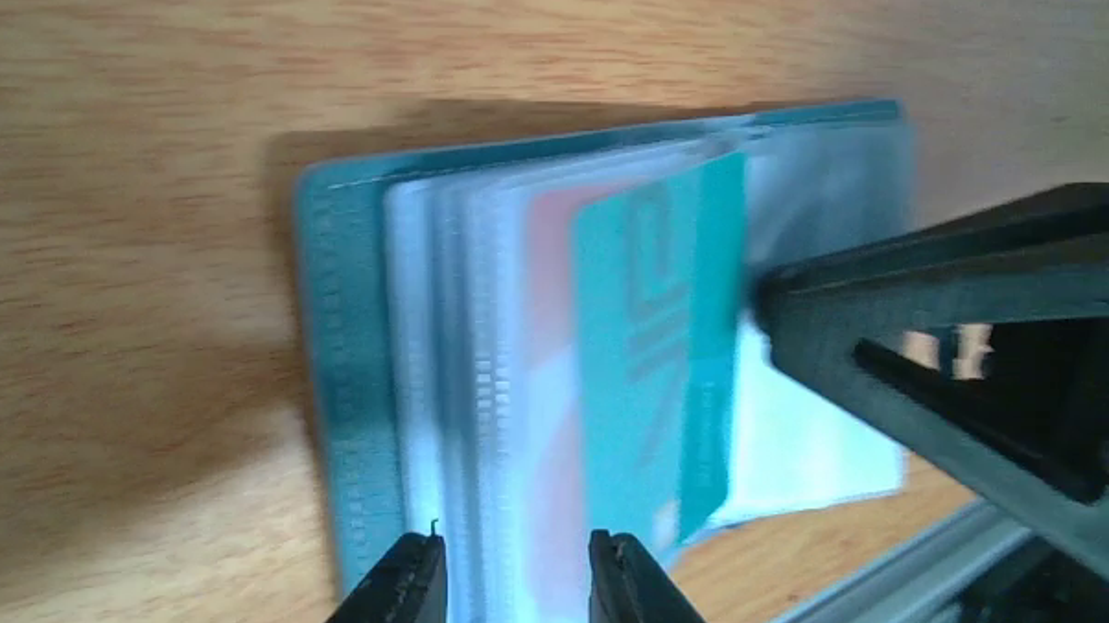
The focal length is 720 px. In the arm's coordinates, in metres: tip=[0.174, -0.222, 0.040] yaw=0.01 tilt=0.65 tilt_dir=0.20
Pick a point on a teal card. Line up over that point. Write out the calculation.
Teal card: pixel (656, 247)
Spot straight below the gripper: (417, 481)
Error right in the picture ≈ 0.046 m
Error up in the picture ≈ 0.033 m
Picture right, in the arm's axes = (cos(yaw), sin(yaw)) = (cos(0.01), sin(0.01)) = (1.000, 0.010)
Picture up, in the arm's axes = (-sin(yaw), cos(yaw)) = (-0.010, 1.000)
Move = error right × picture right + error up × picture up = 0.046 × (1.000, 0.010) + 0.033 × (-0.010, 1.000) = (0.046, 0.033) m
New position = tip + move = (0.174, -0.222) + (0.046, 0.033) = (0.220, -0.189) m
Length of the move = √(0.046² + 0.033²) = 0.057 m
Lined up before the move (within 0.02 m)? 0.057 ≥ 0.02, so no
